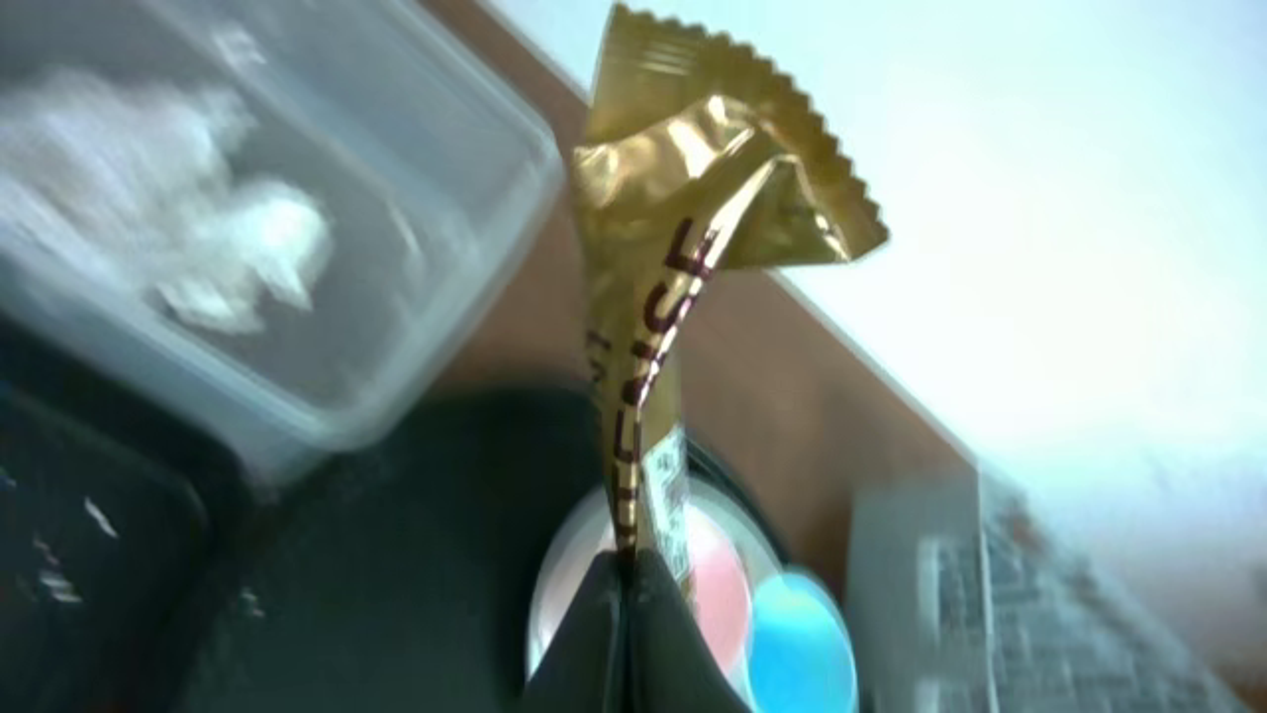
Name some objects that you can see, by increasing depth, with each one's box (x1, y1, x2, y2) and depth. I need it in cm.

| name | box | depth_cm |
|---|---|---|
| black tray | [0, 323, 245, 713] | 23.7 |
| white plastic bag | [0, 69, 333, 333] | 23.8 |
| pink round object | [535, 505, 750, 673] | 27.8 |
| blue round object | [748, 574, 857, 713] | 30.0 |
| clear plastic container | [0, 0, 562, 485] | 35.7 |

